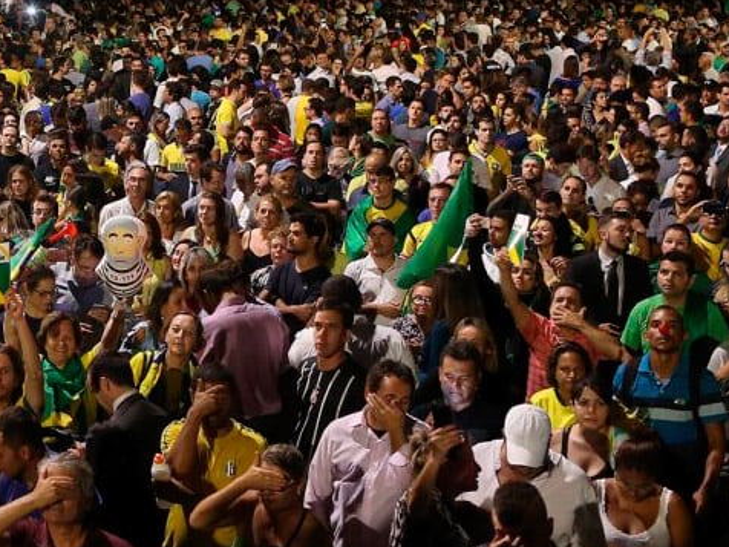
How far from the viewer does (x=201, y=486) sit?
7330 millimetres

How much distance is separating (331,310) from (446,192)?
3.48 m

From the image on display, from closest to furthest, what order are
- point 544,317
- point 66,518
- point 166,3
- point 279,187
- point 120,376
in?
point 66,518 < point 120,376 < point 544,317 < point 279,187 < point 166,3

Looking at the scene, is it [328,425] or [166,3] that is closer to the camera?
[328,425]

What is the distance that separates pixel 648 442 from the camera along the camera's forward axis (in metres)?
6.90

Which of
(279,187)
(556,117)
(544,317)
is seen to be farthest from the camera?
(556,117)

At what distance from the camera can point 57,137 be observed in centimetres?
1424

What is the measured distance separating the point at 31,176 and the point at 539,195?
3712 mm

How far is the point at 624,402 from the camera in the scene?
26.8 feet

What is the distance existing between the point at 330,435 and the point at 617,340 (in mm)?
2187

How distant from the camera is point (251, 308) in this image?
348 inches

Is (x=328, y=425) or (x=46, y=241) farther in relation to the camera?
(x=46, y=241)

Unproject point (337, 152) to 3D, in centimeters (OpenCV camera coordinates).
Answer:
(-22, -98, 1431)

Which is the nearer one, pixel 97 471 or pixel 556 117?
pixel 97 471

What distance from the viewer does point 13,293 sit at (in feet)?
29.2

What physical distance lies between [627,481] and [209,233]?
4.65 metres

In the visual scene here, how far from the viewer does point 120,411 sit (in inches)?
298

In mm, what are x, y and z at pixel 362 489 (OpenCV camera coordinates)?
(-9, 864, 7100)

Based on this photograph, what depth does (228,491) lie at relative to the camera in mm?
6683

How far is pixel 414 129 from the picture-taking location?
628 inches

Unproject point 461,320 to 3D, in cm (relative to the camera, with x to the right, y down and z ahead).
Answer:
(47, 23, 855)

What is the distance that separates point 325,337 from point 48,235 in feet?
10.7

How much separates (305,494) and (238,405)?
1.15 m
